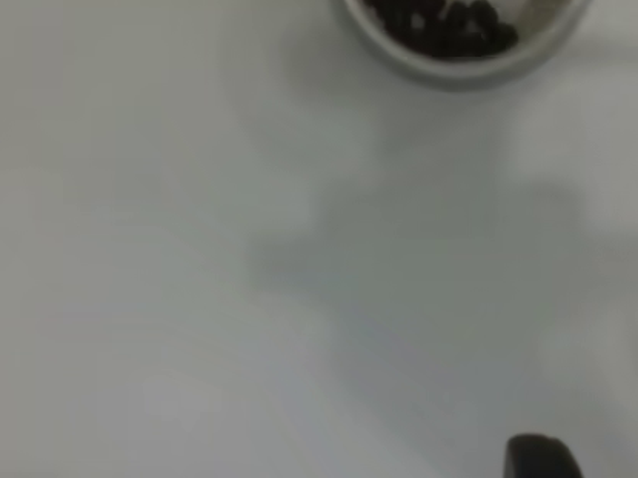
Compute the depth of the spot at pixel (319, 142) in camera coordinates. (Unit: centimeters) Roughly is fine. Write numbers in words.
Thirty-six centimetres.
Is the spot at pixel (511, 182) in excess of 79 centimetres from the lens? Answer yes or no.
No.
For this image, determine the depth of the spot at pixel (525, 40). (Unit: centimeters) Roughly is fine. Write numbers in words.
Thirty-four centimetres.
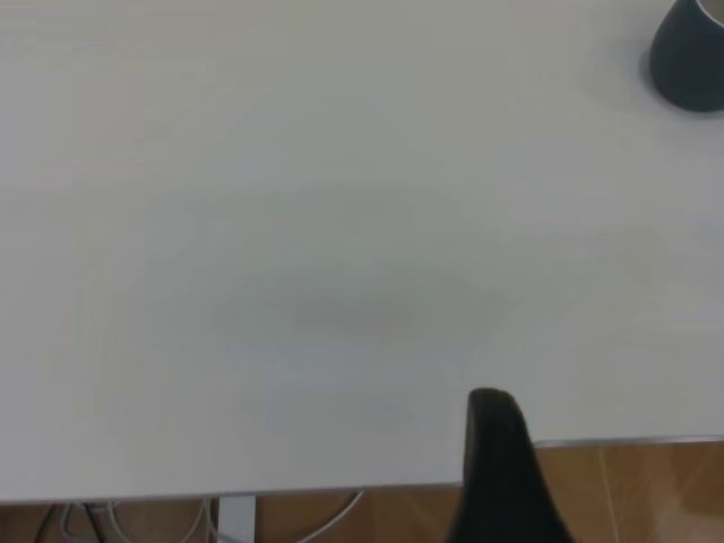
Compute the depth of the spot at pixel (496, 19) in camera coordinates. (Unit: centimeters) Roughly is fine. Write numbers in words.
Fifty-eight centimetres.
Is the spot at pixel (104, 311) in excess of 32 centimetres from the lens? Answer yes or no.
Yes.
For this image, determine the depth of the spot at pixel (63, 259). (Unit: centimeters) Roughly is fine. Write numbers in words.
Forty-eight centimetres.
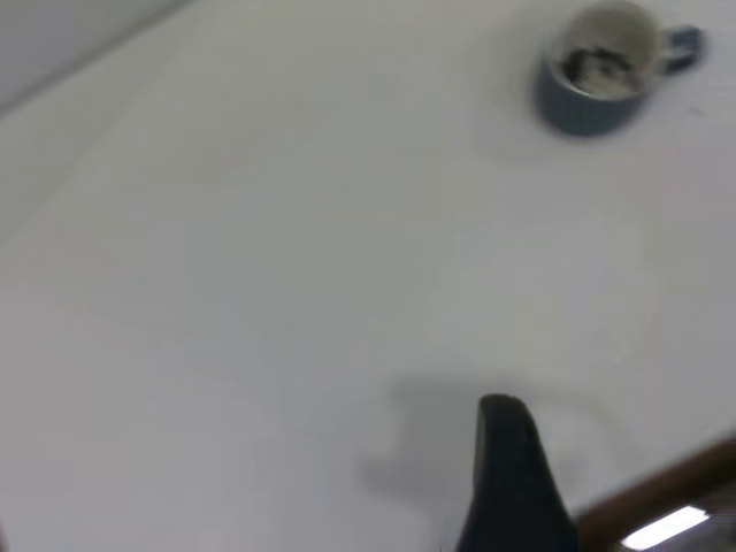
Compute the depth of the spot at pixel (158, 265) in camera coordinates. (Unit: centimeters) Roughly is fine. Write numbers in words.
Sixty centimetres.
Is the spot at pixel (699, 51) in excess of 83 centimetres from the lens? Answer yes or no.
No.
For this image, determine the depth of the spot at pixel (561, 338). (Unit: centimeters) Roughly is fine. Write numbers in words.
Fifty-five centimetres.
